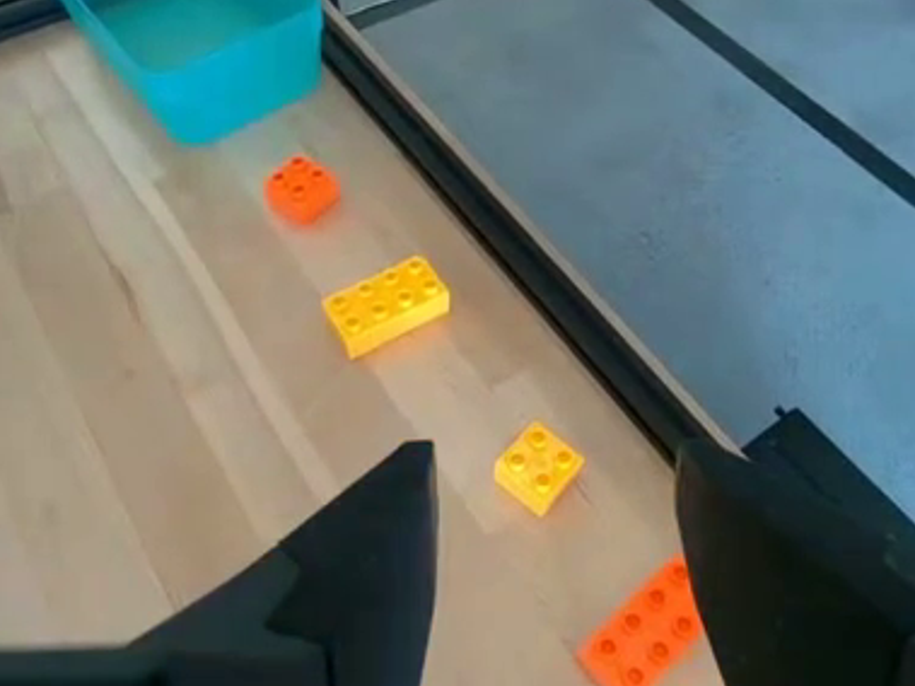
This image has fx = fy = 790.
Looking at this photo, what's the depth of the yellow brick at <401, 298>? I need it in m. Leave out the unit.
0.443
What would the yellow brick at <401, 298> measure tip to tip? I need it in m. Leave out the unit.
0.064
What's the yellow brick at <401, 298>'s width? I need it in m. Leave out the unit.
0.037
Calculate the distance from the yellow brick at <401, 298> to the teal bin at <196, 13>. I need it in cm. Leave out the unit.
31.9
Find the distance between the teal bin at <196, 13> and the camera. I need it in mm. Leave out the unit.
590
